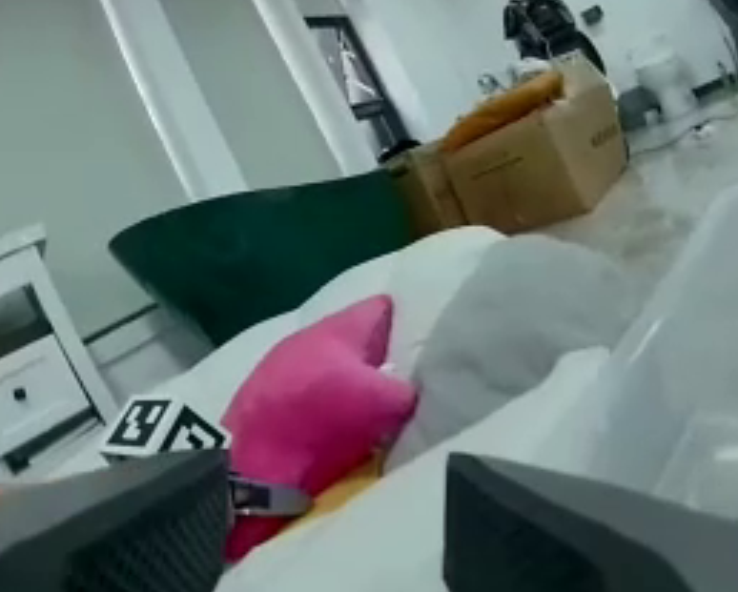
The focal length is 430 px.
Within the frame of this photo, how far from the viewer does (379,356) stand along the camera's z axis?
559 mm

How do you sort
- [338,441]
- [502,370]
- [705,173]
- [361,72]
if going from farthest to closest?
[361,72] > [705,173] > [338,441] > [502,370]

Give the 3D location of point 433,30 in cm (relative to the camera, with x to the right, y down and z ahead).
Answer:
(58.9, -228.2, 331.2)

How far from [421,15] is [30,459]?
12.807 ft

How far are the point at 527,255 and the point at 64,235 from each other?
1.85 meters

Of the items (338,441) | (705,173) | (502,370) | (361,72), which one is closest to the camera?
(502,370)

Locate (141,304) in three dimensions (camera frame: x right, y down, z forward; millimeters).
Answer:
(-988, 53, 1746)

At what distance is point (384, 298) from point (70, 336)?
0.94 meters

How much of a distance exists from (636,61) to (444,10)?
5.979 ft

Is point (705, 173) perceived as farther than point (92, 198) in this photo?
No

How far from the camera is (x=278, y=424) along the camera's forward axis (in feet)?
1.46

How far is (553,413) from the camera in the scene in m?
0.23

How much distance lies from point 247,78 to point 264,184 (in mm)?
670

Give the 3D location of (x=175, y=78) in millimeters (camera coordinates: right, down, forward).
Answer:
(-926, -1037, 1796)

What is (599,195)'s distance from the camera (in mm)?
1657

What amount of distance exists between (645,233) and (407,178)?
1078 millimetres

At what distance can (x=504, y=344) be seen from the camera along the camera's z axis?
0.32 meters

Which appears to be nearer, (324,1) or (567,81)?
(567,81)

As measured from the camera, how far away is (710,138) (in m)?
1.60

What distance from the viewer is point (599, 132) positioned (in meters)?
1.74

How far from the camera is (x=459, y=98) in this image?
3.32 m

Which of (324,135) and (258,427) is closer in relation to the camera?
(258,427)

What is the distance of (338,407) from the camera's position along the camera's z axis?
0.43 meters
